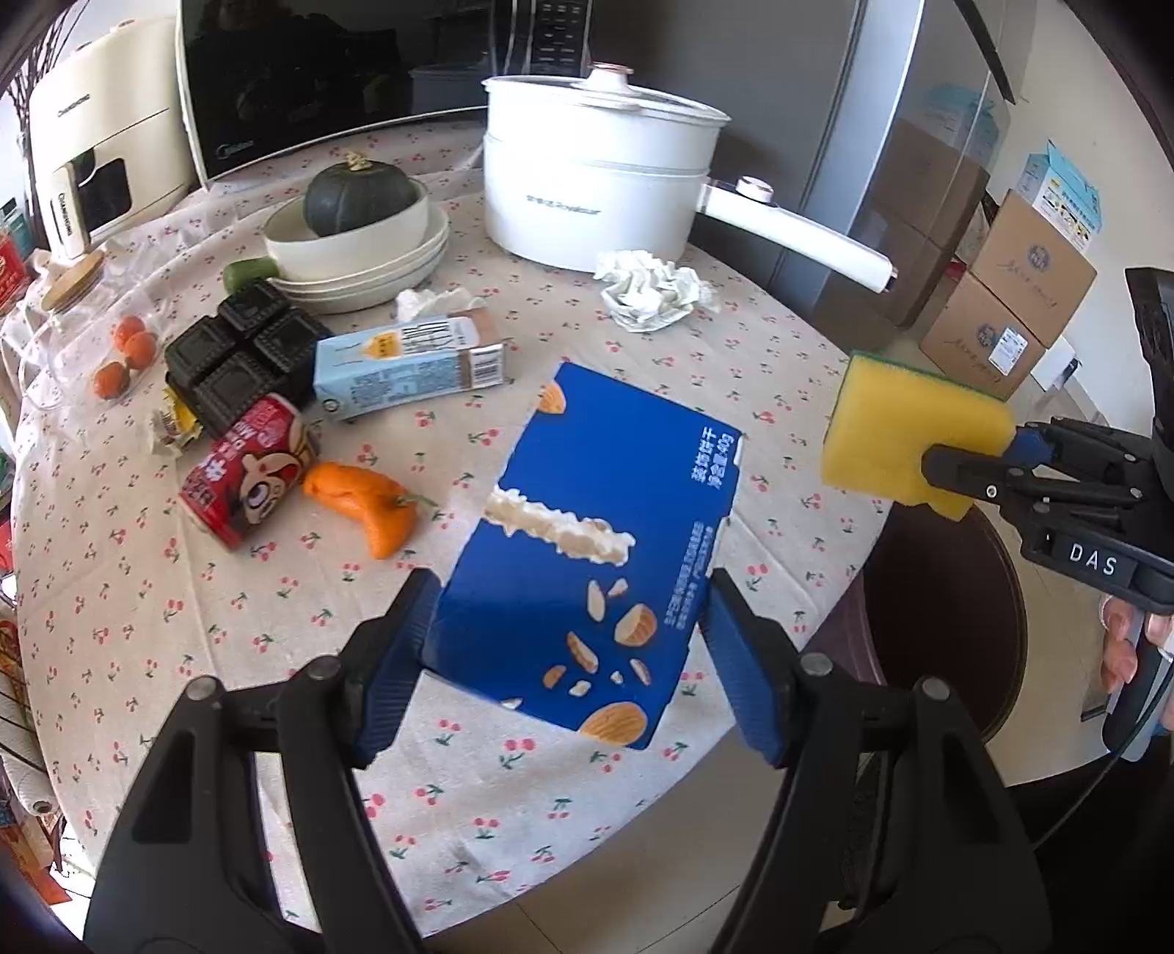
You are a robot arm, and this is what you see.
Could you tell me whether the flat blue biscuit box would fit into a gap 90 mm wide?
yep
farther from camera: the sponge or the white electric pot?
white electric pot
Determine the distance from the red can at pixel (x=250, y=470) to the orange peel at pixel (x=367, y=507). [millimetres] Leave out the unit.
72
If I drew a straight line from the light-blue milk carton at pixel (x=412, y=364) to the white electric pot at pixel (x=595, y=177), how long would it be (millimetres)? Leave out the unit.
212
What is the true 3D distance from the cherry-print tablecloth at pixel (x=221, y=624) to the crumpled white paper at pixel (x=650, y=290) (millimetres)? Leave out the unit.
362
